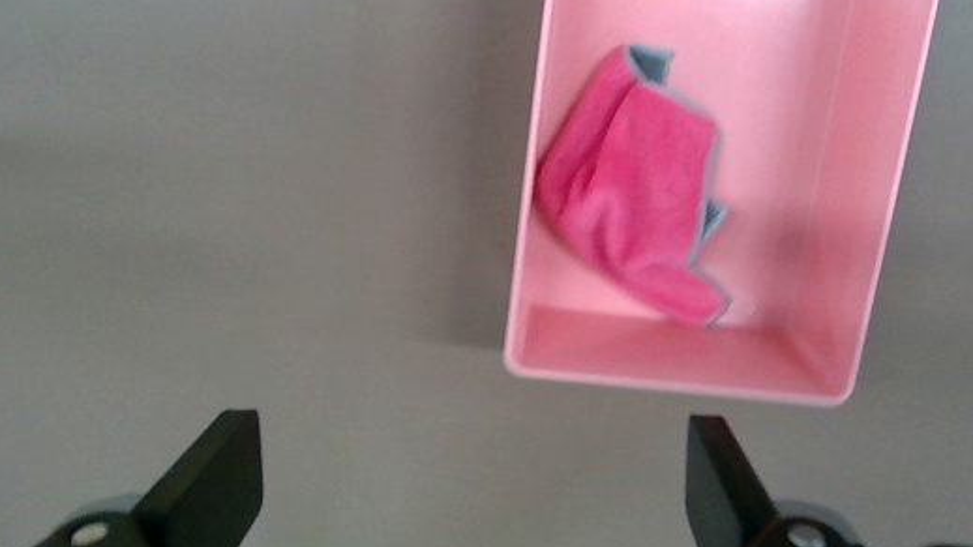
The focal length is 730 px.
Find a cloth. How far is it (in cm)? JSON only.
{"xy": [627, 184], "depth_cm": 55.5}
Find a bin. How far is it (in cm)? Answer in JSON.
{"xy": [893, 165], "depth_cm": 47.1}
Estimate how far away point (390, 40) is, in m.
0.545
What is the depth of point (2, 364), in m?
0.593
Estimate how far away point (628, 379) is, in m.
0.493
